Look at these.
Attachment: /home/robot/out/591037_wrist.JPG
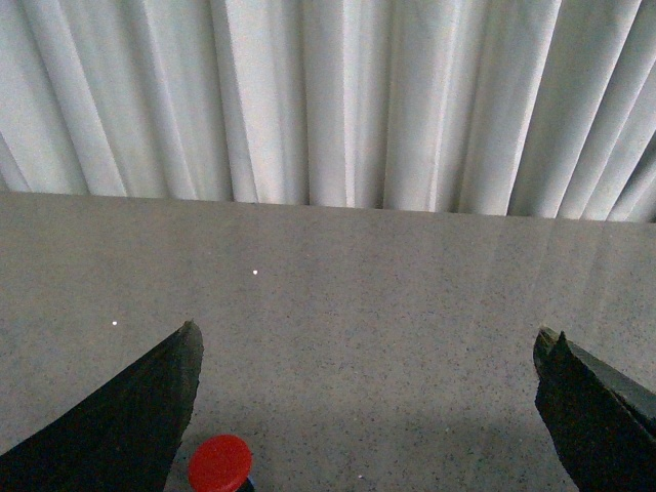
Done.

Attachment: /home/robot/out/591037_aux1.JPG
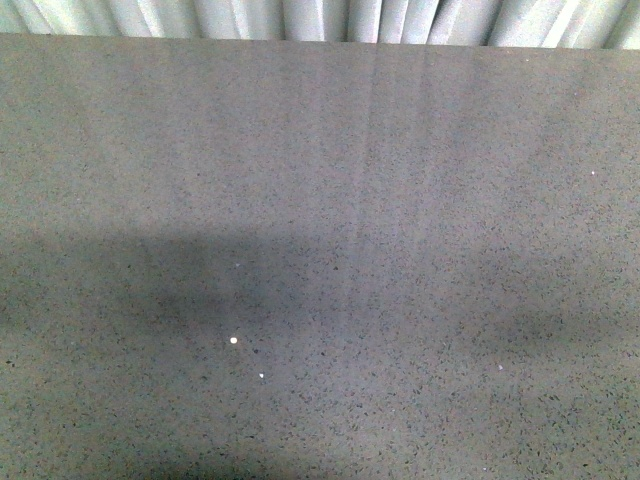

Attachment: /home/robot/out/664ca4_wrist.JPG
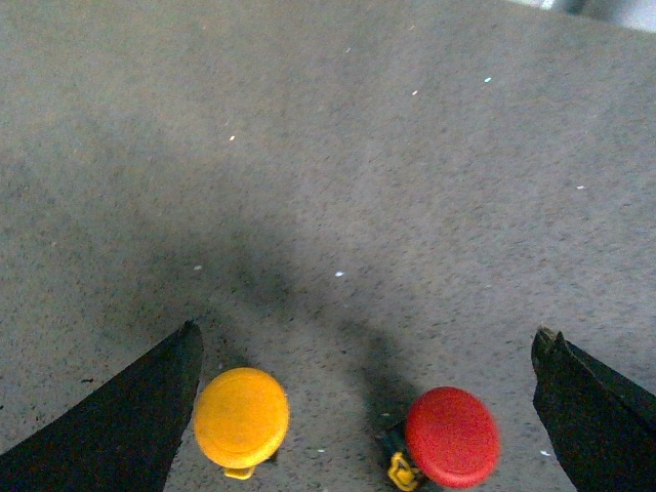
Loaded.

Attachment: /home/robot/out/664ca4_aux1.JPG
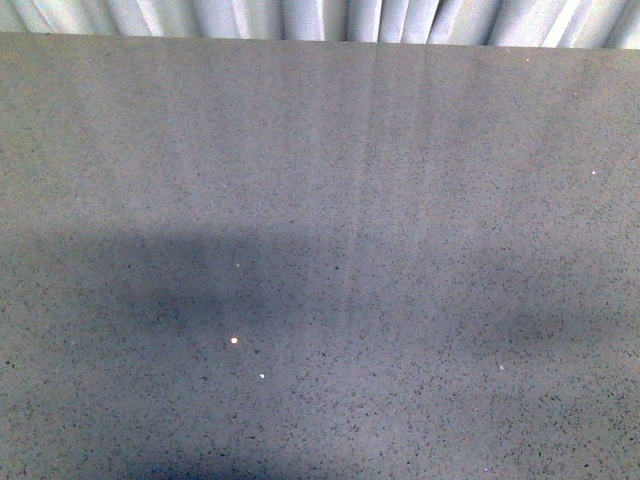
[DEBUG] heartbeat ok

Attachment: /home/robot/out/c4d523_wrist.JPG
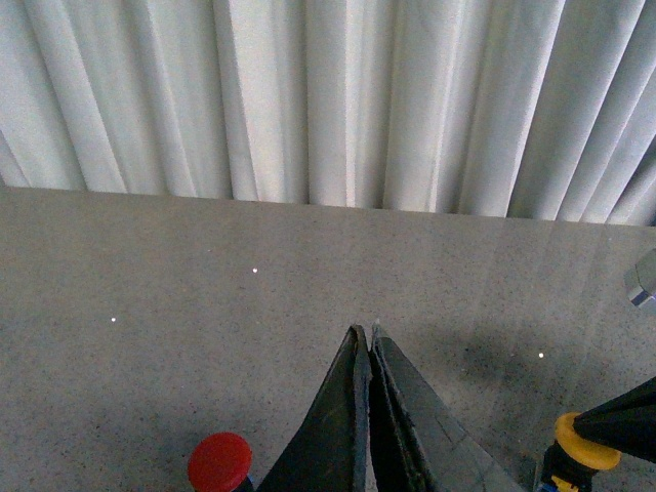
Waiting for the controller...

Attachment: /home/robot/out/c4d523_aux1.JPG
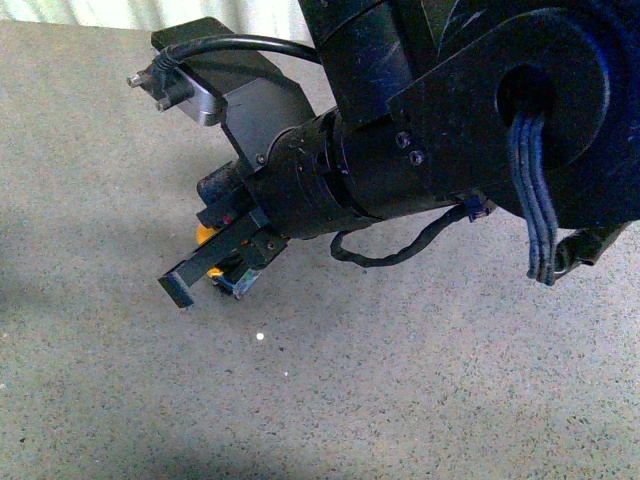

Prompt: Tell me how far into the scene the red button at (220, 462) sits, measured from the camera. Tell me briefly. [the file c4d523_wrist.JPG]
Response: About 24.3 cm.

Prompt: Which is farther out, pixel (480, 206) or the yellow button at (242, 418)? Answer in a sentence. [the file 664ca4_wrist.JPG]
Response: Pixel (480, 206) is deeper.

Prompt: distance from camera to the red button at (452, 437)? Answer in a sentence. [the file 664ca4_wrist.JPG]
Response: It's roughly 16.0 cm from the lens.

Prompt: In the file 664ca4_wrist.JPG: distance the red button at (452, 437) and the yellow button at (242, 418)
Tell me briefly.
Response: ~8.3 cm

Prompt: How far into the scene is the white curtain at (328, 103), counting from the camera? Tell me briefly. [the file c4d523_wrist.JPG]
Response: Maybe 61.6 cm.

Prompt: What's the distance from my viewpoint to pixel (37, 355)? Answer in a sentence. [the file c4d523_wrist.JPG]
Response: That's 41.8 cm.

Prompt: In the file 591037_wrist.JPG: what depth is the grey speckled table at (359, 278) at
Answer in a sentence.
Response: Its depth is about 54.1 cm.

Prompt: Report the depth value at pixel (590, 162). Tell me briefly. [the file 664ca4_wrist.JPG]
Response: Estimated at 34.6 cm.

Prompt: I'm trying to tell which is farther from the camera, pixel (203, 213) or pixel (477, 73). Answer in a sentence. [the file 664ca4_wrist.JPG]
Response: Pixel (477, 73), it's more distant.

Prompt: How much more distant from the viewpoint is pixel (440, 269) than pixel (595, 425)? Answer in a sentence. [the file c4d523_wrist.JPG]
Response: Pixel (440, 269) is farther by 31.2 cm.

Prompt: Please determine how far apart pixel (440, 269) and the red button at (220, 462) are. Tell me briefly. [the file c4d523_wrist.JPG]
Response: Estimated: 39.9 cm.

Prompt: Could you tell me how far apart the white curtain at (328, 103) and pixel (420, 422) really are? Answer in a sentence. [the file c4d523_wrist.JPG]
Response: It comes to 60.5 cm.

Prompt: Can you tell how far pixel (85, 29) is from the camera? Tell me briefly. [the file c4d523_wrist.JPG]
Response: 59.3 cm or so.

